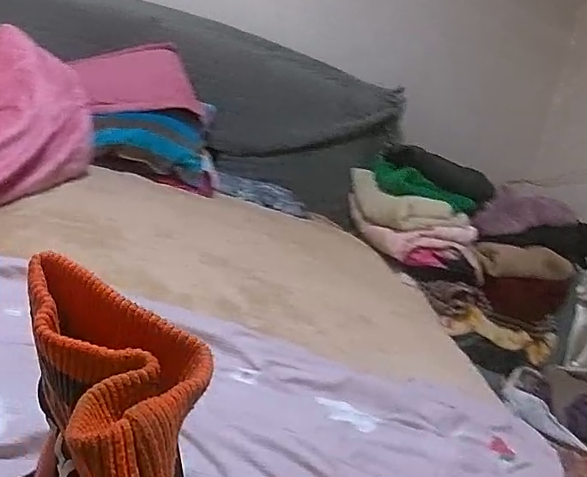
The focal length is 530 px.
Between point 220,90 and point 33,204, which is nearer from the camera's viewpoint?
point 33,204

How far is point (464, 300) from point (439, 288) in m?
0.111

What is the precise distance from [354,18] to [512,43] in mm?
895

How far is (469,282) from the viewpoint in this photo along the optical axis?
5.958 ft

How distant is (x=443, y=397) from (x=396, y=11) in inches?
77.76

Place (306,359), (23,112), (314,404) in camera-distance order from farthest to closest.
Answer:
(23,112), (306,359), (314,404)

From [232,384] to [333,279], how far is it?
2.408 feet

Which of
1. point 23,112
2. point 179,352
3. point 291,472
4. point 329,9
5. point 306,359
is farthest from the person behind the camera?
point 329,9

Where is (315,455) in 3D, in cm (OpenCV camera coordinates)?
(3.2, 22.8, 53.4)

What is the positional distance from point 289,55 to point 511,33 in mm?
1253

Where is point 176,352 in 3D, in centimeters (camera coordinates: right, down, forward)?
(-2.3, 2.3, 10.3)

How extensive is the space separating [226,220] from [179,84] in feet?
1.856

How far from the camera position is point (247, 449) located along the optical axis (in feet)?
1.631

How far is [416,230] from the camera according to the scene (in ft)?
5.858

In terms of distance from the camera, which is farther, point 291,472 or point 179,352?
point 291,472

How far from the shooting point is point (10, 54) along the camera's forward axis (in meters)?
1.198

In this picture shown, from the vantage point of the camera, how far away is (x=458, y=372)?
105.7 cm

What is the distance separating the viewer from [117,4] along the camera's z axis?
1.880 meters

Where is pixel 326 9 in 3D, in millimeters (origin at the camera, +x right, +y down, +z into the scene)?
(203, -1017, 2212)

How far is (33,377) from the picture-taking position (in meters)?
0.432

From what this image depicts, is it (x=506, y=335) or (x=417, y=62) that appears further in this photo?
(x=417, y=62)

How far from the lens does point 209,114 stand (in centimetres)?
188.5

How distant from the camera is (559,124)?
8.649ft
